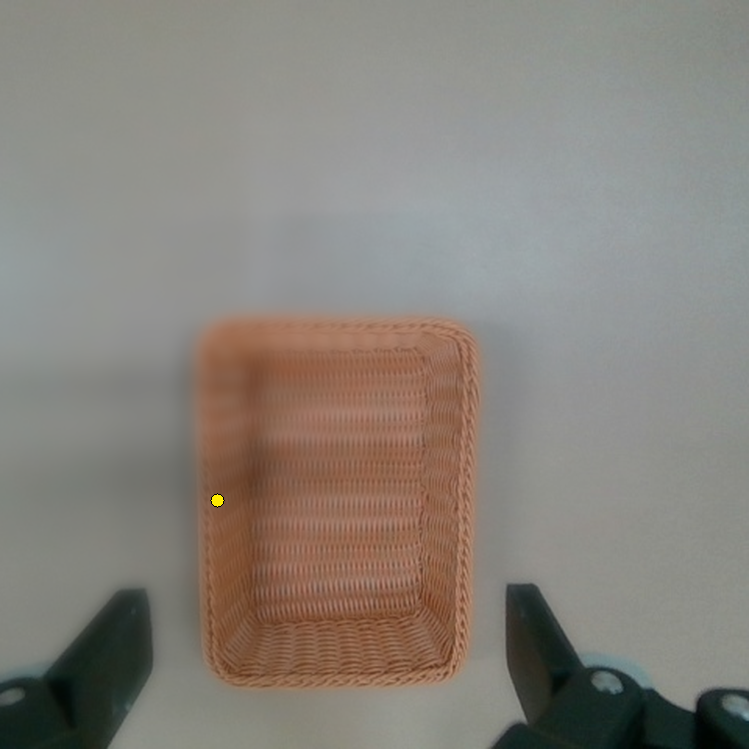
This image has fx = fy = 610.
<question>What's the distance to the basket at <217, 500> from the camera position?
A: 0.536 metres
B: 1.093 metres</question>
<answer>A</answer>
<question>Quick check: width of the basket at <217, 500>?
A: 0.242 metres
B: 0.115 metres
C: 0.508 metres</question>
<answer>A</answer>
